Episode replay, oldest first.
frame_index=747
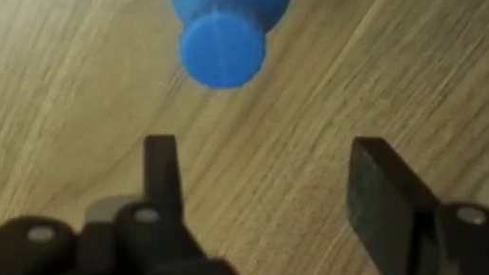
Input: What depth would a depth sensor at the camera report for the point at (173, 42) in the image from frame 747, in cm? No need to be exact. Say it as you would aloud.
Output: twenty-five centimetres
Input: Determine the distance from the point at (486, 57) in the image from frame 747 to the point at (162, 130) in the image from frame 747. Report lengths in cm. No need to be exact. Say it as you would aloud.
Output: twelve centimetres
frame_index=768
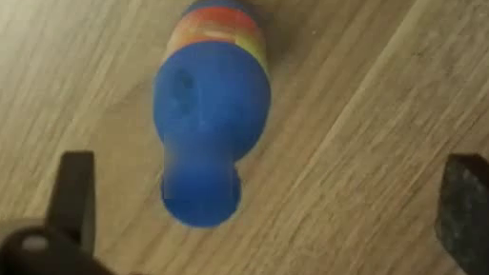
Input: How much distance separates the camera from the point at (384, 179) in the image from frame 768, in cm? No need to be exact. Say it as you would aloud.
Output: twenty-seven centimetres
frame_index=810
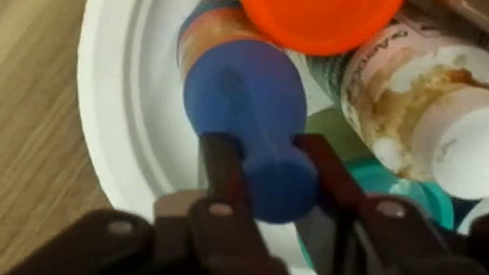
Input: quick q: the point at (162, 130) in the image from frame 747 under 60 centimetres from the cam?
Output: yep
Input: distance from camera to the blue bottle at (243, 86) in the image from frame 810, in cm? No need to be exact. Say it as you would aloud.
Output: eighteen centimetres
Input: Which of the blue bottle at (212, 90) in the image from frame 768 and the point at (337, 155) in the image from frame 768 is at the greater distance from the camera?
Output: the point at (337, 155) in the image from frame 768
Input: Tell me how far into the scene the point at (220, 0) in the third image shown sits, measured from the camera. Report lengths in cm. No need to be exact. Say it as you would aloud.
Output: twenty-three centimetres
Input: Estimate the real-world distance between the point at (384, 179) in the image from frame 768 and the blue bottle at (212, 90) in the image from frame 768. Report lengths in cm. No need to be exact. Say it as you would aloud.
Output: twelve centimetres
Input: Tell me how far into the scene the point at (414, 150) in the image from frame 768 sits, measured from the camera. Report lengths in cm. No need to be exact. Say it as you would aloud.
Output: twenty-seven centimetres
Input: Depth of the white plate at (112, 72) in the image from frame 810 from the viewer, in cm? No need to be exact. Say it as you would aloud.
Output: twenty-four centimetres
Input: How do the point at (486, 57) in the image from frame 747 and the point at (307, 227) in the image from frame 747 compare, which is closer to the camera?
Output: the point at (486, 57) in the image from frame 747
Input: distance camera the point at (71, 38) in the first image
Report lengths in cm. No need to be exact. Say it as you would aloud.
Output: twenty-six centimetres
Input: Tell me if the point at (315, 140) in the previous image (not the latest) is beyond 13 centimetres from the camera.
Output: yep
